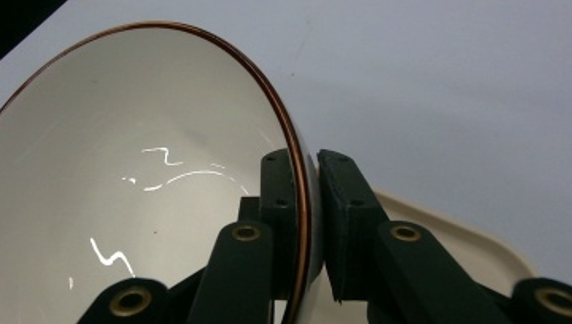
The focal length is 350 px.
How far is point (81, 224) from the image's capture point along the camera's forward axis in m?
0.134

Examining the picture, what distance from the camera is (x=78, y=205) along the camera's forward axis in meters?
0.133

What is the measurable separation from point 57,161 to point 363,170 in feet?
0.535

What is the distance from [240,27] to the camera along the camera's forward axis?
324 millimetres

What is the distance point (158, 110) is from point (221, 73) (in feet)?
0.111

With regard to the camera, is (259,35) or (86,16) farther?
(86,16)

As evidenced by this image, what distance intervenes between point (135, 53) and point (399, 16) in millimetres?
238

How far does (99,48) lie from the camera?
10.7 centimetres

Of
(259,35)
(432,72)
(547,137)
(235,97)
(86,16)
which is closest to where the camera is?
(235,97)

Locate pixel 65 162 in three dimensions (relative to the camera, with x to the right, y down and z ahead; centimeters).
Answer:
(-8.4, 0.0, 12.9)

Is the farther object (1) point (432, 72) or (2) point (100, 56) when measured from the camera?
(1) point (432, 72)

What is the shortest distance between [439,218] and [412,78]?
108 millimetres

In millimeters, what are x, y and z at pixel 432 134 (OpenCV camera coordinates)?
(93, -18, 221)

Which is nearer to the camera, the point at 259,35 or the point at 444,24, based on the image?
the point at 444,24

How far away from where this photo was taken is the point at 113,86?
115 mm

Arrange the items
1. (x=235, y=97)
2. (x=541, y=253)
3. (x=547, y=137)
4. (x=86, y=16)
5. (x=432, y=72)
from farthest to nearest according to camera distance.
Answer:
(x=86, y=16) > (x=432, y=72) > (x=547, y=137) > (x=541, y=253) > (x=235, y=97)

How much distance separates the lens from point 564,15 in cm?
24.3

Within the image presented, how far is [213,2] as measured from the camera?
357 mm

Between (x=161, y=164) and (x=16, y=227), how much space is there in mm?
56

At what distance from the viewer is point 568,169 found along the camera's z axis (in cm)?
19.1

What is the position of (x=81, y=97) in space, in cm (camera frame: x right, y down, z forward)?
(-7.2, -2.3, 11.9)

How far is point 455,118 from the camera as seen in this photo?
0.223 metres

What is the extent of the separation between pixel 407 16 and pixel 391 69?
5.8cm
